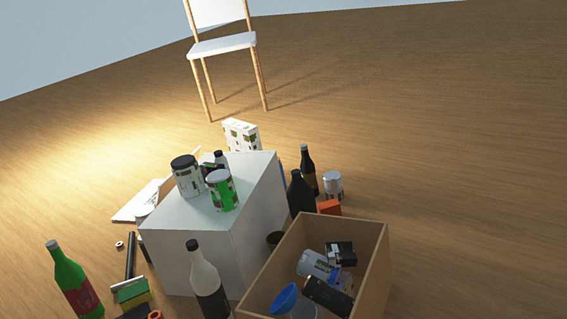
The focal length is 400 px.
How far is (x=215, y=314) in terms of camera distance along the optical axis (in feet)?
3.56

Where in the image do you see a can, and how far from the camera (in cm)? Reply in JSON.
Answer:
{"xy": [333, 185], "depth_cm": 153.5}

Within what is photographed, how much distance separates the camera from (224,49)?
2.43 m

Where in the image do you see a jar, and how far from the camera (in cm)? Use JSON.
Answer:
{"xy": [317, 267], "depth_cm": 105.8}

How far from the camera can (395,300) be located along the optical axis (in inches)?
43.65

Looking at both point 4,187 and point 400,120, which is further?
point 4,187

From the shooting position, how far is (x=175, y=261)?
3.953 ft

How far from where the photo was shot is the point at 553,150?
5.270ft

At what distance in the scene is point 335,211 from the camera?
147.1cm

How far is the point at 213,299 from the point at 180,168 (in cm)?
40.0

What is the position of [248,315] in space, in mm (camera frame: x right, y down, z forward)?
(-78, 346, 883)

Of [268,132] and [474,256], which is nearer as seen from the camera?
[474,256]

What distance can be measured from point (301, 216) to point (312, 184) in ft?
1.42

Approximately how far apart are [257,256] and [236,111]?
64.41 inches

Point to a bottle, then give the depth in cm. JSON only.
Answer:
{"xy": [308, 169], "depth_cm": 157.2}

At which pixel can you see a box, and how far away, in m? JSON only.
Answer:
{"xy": [341, 254], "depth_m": 1.056}

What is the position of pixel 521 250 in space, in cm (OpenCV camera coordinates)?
(70.5, 27.1, 118.0)

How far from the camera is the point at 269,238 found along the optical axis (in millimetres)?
1326

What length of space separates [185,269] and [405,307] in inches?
25.55

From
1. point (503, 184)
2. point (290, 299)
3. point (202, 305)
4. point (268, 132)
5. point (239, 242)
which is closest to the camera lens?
point (290, 299)

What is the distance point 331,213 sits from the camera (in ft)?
4.83
